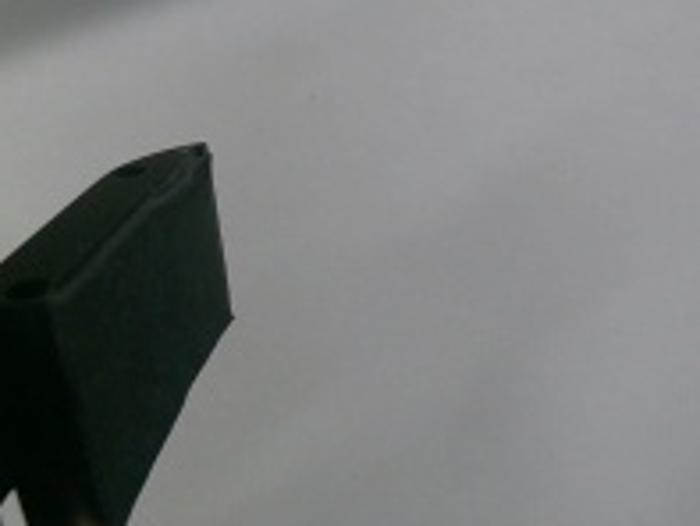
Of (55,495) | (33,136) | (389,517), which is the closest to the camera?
(55,495)

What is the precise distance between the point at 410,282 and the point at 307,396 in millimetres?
36

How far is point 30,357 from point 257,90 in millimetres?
142

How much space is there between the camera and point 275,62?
8.32 inches

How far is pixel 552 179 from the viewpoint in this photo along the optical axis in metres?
0.199

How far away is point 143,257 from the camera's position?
0.291 feet

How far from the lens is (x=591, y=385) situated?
0.178 meters

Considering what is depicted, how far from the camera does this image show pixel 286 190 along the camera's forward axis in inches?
7.73

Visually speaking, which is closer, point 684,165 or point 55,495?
point 55,495

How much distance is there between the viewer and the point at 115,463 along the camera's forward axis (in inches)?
3.30

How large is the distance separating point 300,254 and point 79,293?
4.48 inches

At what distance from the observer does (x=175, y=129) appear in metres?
0.203

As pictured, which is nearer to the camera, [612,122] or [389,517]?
[389,517]

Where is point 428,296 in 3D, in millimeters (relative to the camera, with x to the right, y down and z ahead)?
(19, 8, 186)

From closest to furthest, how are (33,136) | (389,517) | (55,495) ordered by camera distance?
(55,495) < (389,517) < (33,136)

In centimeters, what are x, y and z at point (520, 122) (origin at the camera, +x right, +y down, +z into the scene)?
(4.7, -3.8, 20.6)

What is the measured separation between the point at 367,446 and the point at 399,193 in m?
0.063

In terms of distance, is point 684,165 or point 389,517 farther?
point 684,165

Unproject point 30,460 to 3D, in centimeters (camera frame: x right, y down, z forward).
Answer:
(-3.0, 1.9, 8.0)

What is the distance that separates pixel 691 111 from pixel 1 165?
0.182m

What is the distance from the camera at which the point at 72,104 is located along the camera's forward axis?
0.205 metres

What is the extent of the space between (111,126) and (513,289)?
0.357ft

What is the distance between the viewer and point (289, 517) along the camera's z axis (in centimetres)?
16.7
